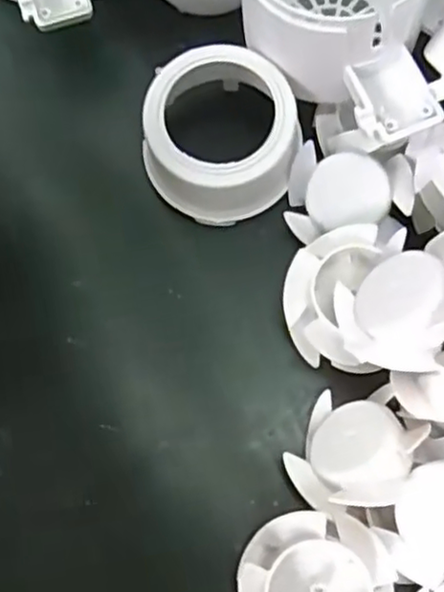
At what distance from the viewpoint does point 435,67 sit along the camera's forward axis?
21.2 cm

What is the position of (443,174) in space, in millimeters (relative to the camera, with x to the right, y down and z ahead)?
(66, -36, 207)

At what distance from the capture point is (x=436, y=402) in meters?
0.183

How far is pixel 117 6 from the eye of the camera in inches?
9.89

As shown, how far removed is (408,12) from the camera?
20.2cm

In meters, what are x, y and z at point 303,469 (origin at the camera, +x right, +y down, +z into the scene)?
(0.024, 0.051, 0.205)

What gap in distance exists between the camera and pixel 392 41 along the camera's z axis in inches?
8.28

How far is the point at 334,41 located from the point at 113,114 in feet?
0.289

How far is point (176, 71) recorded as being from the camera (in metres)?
0.221

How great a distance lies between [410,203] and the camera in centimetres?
21.7

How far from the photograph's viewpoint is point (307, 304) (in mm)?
214

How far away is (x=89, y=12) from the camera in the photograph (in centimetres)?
24.0

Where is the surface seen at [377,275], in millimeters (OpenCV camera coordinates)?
(45, -6, 198)
